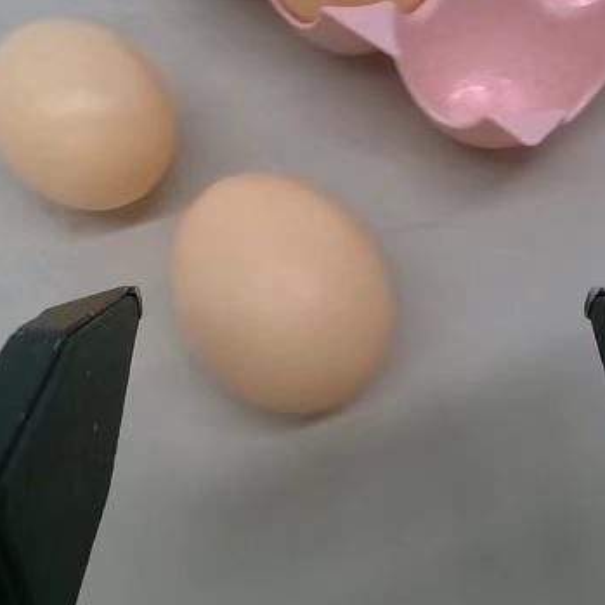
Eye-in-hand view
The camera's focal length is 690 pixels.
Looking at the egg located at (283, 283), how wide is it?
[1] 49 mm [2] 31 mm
[1]
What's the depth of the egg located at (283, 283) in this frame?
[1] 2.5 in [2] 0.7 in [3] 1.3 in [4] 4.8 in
[4]
